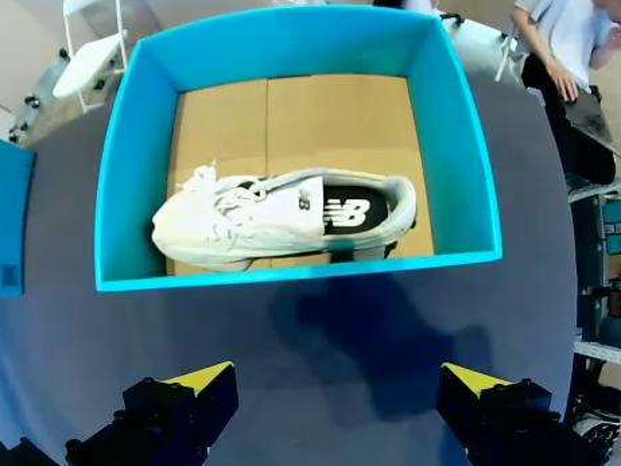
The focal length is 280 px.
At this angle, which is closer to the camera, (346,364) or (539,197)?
(346,364)

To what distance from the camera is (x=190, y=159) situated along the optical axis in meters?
0.36

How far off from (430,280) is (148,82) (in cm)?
45.3

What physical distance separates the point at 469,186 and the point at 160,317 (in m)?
0.41

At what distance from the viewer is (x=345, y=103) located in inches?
14.77

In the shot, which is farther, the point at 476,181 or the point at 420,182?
the point at 420,182

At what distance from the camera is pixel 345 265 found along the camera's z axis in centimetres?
20.7

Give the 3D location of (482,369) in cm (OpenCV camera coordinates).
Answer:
(25.1, 19.6, 32.3)

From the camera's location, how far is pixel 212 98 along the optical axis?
37.7cm

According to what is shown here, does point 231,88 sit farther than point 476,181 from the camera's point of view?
Yes

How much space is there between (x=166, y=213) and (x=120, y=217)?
0.180ft

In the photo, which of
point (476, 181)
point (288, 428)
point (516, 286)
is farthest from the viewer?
point (516, 286)

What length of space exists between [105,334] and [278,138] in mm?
390

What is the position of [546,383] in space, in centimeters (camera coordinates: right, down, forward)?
(41.1, 25.4, 31.5)

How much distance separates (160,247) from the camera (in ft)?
0.96

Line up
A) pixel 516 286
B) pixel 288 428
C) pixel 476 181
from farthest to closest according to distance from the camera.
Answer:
pixel 516 286
pixel 288 428
pixel 476 181

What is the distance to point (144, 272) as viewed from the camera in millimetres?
290

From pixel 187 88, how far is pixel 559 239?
660mm

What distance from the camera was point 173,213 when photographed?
0.929ft

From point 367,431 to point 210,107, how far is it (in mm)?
514

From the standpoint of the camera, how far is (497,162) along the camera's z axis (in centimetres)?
37.1

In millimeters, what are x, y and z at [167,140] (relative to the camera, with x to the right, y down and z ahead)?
(-206, -136, 357)

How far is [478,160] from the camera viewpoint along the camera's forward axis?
22.8cm
